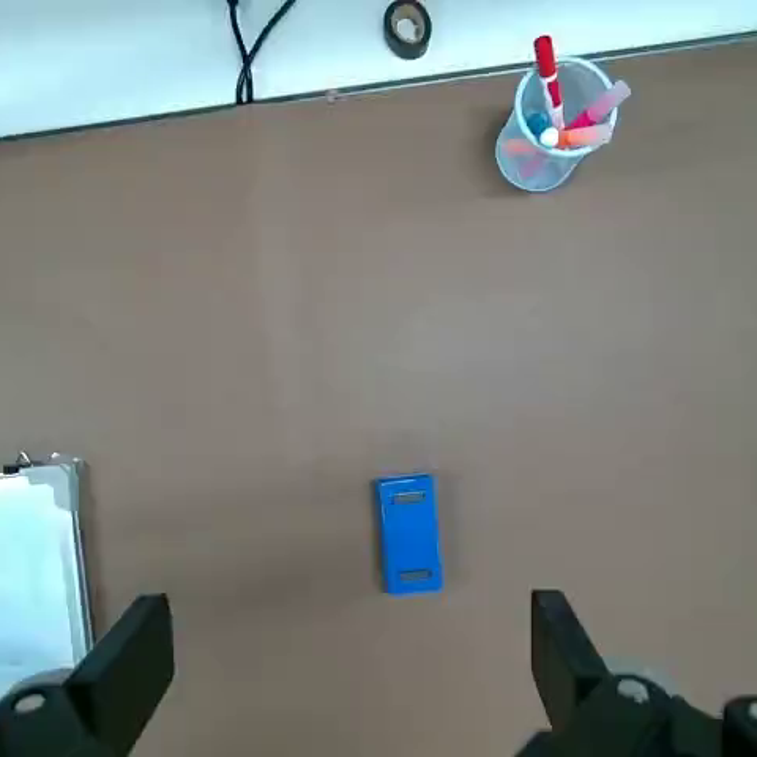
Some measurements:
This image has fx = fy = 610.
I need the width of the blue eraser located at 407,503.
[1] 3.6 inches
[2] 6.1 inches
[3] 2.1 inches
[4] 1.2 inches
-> [3] 2.1 inches
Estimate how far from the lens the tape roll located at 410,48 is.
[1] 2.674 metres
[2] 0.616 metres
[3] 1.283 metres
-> [2] 0.616 metres
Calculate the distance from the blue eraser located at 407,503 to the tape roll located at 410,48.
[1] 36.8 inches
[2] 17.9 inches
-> [2] 17.9 inches
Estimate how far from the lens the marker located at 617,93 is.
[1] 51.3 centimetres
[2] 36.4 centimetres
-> [1] 51.3 centimetres
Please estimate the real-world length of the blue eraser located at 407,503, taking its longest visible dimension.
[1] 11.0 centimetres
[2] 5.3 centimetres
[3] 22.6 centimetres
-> [1] 11.0 centimetres
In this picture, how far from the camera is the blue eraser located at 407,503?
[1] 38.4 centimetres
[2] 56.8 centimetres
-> [2] 56.8 centimetres
